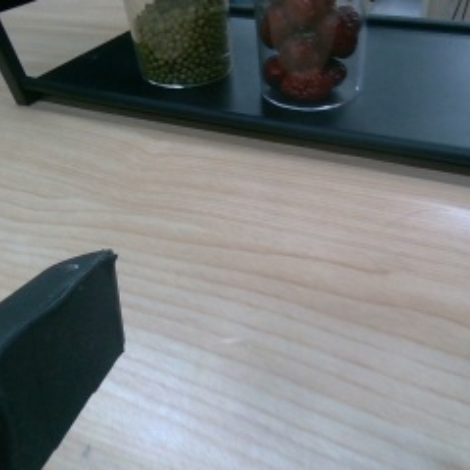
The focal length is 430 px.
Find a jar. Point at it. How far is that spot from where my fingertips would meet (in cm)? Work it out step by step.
Where the fingertips would meet: at (324, 259), depth: about 11.2 cm
Jar: at (177, 26), depth: about 25.3 cm
Forward = object depth - fingertip depth = 25.3 - 11.2 = 14.1 cm
Right of the fingertips: about -7.7 cm
Down from the fingertips: about -13.1 cm
Distance = sqrt(forward^2 + right^2 + down^2) = sqrt(14.1^2 + (-7.7)^2 + (-13.1)^2) = 20.7 cm
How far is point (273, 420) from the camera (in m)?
0.124
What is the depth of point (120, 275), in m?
0.168
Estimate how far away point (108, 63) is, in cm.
31.0
